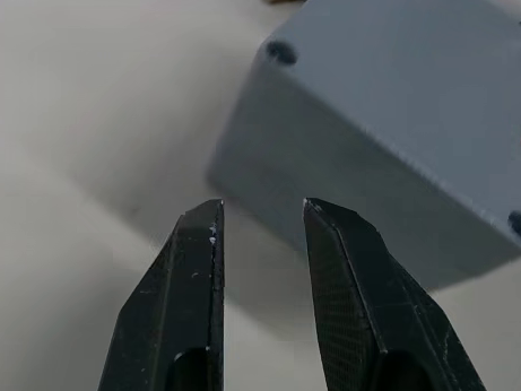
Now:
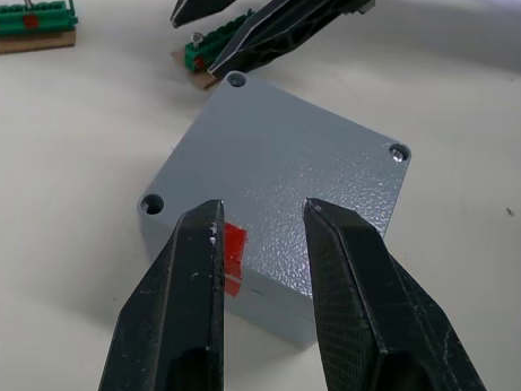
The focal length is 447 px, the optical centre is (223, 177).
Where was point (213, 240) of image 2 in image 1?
on the gripper
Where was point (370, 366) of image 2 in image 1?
on the gripper
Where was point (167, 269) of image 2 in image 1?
on the gripper
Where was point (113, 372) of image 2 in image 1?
on the gripper
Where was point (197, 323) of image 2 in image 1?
on the gripper
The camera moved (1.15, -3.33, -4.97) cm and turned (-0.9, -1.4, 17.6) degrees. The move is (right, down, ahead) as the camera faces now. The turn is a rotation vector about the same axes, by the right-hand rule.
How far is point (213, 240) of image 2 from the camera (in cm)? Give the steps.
In image 1: it moves with the camera, so can't triangulate
Estimated depth ≈ 7.7 cm
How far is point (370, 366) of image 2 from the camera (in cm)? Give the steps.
In image 1: it moves with the camera, so can't triangulate
Estimated depth ≈ 6.0 cm
